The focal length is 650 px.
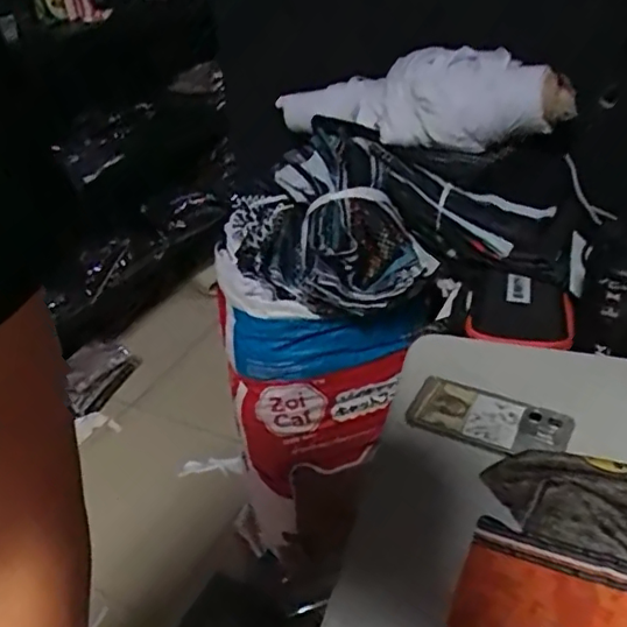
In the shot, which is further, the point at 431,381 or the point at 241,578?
the point at 241,578

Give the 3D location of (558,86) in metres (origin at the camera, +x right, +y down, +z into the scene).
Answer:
(0.348, -0.322, 0.926)

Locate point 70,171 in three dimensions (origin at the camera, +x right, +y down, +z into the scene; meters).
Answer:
(-0.583, -0.340, 1.566)

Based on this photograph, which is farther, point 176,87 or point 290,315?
point 176,87

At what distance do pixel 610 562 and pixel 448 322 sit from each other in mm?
486

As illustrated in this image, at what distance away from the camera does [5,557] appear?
1.025 ft

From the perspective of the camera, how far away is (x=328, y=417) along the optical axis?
46.91 inches

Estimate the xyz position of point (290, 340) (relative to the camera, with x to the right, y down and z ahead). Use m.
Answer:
(-0.038, 0.045, 1.080)

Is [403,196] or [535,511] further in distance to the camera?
[403,196]

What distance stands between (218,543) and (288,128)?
0.977m

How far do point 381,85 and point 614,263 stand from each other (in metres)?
0.452

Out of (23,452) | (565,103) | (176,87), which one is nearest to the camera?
(23,452)

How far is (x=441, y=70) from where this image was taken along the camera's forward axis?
0.934m

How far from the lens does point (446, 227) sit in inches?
41.44

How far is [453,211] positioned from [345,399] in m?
0.400

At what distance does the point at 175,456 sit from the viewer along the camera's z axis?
174.0 centimetres

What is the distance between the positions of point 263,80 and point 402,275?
498 millimetres

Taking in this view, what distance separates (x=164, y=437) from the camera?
69.58 inches

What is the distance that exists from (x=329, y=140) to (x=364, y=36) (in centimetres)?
20.7

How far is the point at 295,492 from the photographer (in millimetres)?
1269

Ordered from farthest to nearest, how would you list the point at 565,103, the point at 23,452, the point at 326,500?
the point at 326,500, the point at 565,103, the point at 23,452

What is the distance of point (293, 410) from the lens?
1.151 meters

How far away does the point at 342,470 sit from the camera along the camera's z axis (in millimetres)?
1250
